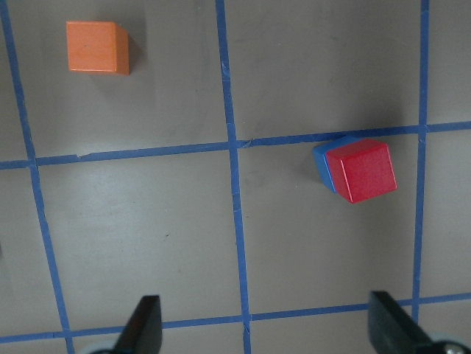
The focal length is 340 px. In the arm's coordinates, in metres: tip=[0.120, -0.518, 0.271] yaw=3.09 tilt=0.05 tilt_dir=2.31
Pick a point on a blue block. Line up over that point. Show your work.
Blue block: pixel (319, 151)
Where the gripper would land: (239, 191)
Offset right in the image ~ 0.094 m
Offset up in the image ~ 0.051 m
Image right, in the arm's axes = (cos(yaw), sin(yaw)) = (cos(3.09), sin(3.09)) = (-0.999, 0.052)
Image up, in the arm's axes = (-sin(yaw), cos(yaw)) = (-0.052, -0.999)
Move = offset right * image right + offset up * image up = 0.094 * (-0.999, 0.052) + 0.051 * (-0.052, -0.999) = (-0.097, -0.046) m
New position = tip + move = (0.120, -0.518) + (-0.097, -0.046) = (0.023, -0.564) m
Length of the move = sqrt((-0.097)**2 + (-0.046)**2) = 0.107 m
Lined up already (within 0.02 m)? 0.107 >= 0.02, so no
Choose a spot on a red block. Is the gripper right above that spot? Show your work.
Red block: pixel (360, 166)
Where the gripper would land: (239, 191)
Offset right in the image ~ 0.116 m
Offset up in the image ~ 0.040 m
Image right, in the arm's axes = (cos(yaw), sin(yaw)) = (cos(3.09), sin(3.09)) = (-0.999, 0.052)
Image up, in the arm's axes = (-sin(yaw), cos(yaw)) = (-0.052, -0.999)
Move = offset right * image right + offset up * image up = 0.116 * (-0.999, 0.052) + 0.040 * (-0.052, -0.999) = (-0.118, -0.034) m
New position = tip + move = (0.120, -0.518) + (-0.118, -0.034) = (0.002, -0.552) m
Length of the move = sqrt((-0.118)**2 + (-0.034)**2) = 0.123 m
Lined up (within 0.02 m)? 0.123 >= 0.02, so no
